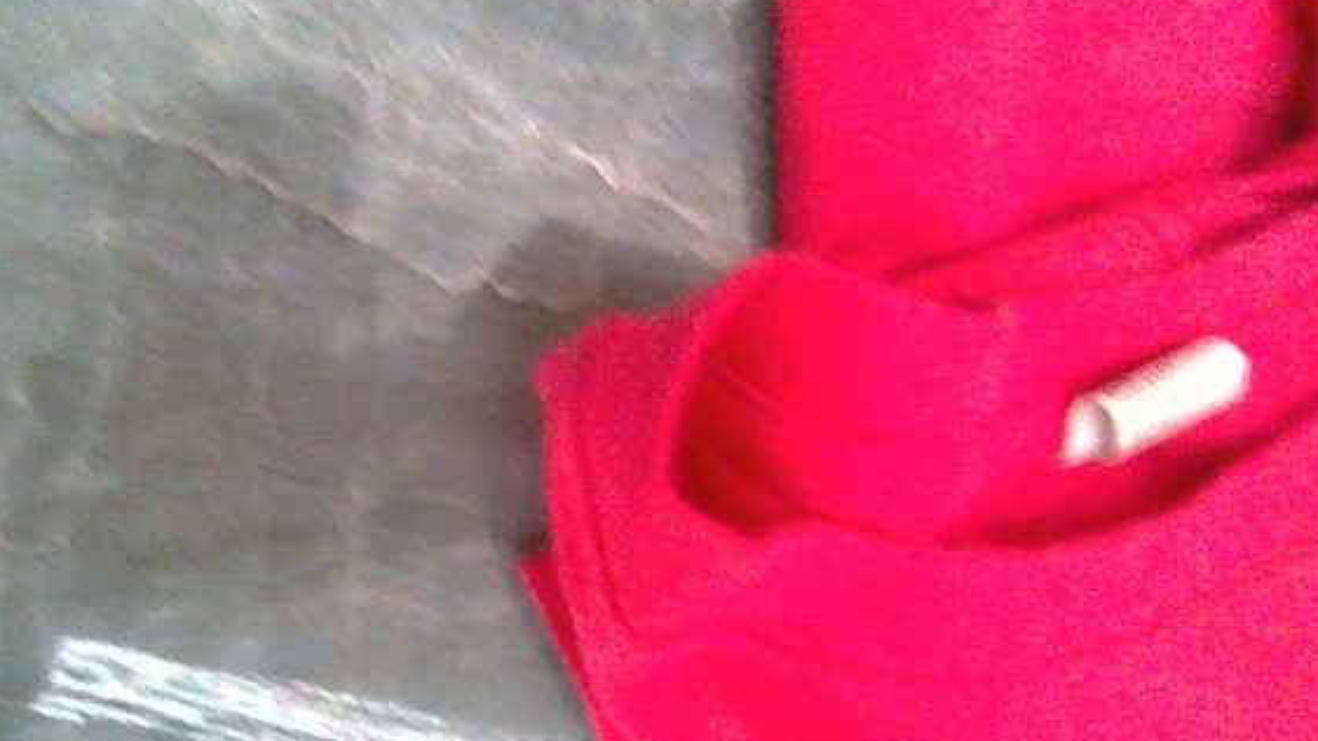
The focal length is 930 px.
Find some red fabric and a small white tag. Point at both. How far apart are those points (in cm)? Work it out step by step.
Red fabric: pixel (1061, 162), depth ≈ 14.1 cm
Small white tag: pixel (1119, 420), depth ≈ 14.0 cm
Offset in the image plane ≈ 4.1 cm
Depth offset = 14.1 - 14.0 = 0.1 cm
Straight-line distance = √(offset in the image plane² + depth offset²) = √(4.1² + 0.1²) = 4.1 cm
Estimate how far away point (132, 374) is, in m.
0.117
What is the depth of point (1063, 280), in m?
0.137
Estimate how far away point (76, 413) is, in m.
0.116
